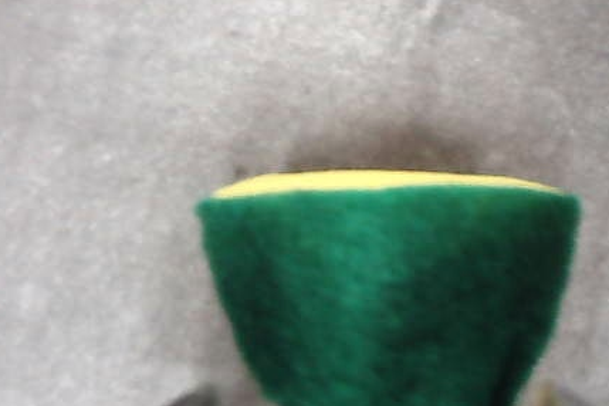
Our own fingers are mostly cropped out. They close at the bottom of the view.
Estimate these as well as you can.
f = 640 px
Lateral offset, tool tip to the sponge @ x=391, y=293 (centimeters)? Digits only. Use signs: + is right.
Answer:
+0.2
What is the vertical displacement of the sponge @ x=391, y=293 from the gripper axis in the gripper's frame (centimeters)? Digits only. Count up as positive.
Answer:
+3.2
How far away does the sponge @ x=391, y=293 sit from the point where this was shot (centimeters)? Digits only.
Answer:
10.4
